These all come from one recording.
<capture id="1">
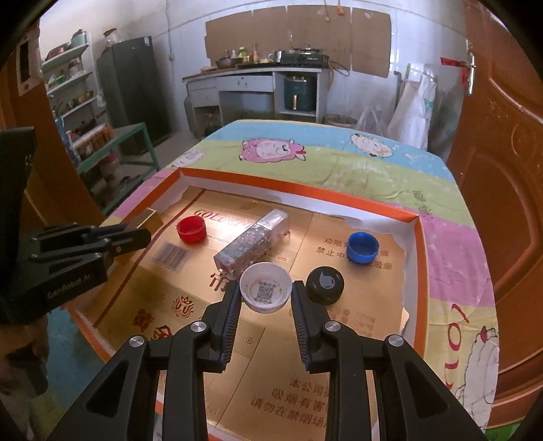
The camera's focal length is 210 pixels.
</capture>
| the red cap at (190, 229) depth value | 20.7 cm |
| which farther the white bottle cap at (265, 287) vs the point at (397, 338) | the white bottle cap at (265, 287) |
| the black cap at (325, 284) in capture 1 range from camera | 14.8 cm |
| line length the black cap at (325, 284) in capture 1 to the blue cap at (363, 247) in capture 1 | 5.7 cm |
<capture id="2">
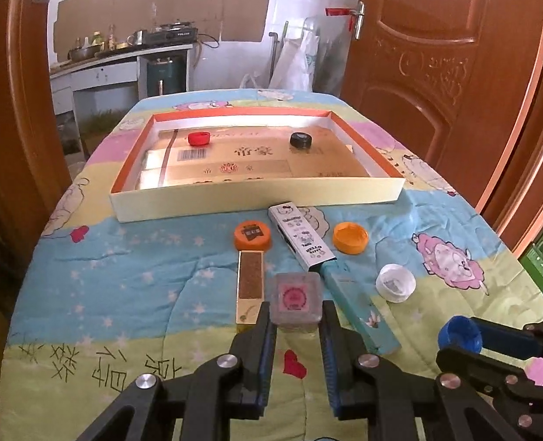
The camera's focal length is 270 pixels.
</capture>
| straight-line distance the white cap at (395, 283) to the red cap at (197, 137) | 28.9 cm |
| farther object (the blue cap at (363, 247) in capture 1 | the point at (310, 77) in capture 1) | the point at (310, 77) in capture 1 |
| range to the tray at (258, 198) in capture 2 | 24.6 cm |
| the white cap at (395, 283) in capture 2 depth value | 18.1 cm |
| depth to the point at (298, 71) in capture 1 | 117.3 cm |
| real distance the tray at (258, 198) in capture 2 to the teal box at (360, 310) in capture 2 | 13.5 cm |
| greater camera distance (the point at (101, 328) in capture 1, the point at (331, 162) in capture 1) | the point at (331, 162) in capture 1 |
